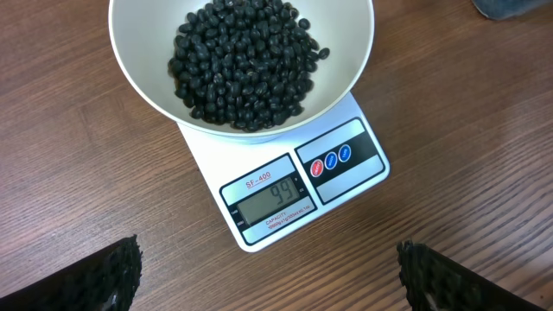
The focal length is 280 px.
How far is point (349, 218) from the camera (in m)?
0.261
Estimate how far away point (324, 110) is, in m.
0.170
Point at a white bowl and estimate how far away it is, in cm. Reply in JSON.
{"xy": [147, 21], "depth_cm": 20.6}
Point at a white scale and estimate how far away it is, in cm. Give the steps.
Position in the image: (279, 180)
Edge pixels: (210, 191), (363, 115)
Apparent size = sqrt((363 - 210)**2 + (191 - 115)**2) = 171 px
Real size ~ 15.1 cm
Depth = focal length * real size / apparent size = 280 * 15.1 / 171 = 24.7 cm
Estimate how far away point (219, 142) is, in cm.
24.3
